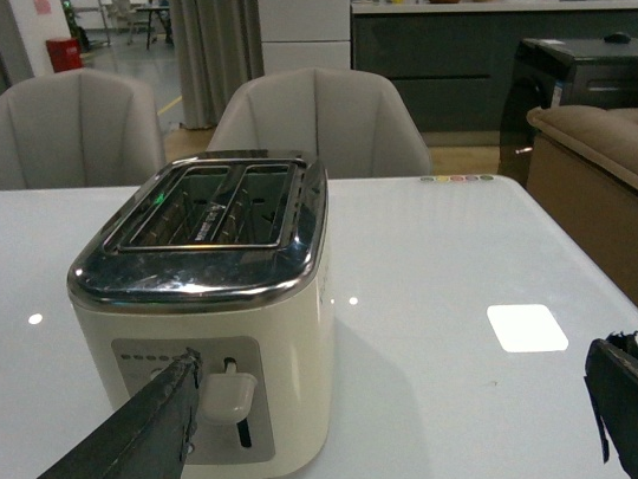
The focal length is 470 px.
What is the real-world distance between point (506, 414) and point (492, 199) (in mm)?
457

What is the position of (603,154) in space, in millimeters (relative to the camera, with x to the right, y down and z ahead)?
(771, -231, 1245)

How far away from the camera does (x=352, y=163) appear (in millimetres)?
1042

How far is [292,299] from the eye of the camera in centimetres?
26.5

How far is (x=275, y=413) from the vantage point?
29.4cm

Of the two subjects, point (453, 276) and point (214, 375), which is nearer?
point (214, 375)

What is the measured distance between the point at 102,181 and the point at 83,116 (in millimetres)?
146

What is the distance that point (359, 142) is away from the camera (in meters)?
1.026

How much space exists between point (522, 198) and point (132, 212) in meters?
0.651

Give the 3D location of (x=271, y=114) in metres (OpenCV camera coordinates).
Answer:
(-0.103, -0.269, 1.022)

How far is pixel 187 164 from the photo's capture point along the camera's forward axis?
0.429 metres

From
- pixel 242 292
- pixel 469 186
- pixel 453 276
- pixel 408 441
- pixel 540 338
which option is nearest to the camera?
pixel 242 292

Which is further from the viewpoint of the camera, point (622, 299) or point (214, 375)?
point (622, 299)

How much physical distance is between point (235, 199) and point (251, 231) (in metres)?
0.055

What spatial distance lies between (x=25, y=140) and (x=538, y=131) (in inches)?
61.19

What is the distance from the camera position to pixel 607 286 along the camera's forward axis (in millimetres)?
557

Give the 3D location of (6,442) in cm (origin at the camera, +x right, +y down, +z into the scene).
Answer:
(-26.5, 17.3, 40.1)

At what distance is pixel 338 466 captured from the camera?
14.35 inches

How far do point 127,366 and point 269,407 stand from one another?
8.8cm

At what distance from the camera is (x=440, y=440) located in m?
0.381

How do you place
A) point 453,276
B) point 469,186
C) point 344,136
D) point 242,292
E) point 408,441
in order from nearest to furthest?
point 242,292 < point 408,441 < point 453,276 < point 469,186 < point 344,136

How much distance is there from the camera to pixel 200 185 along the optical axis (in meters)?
0.424

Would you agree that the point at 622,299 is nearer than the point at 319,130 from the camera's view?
Yes
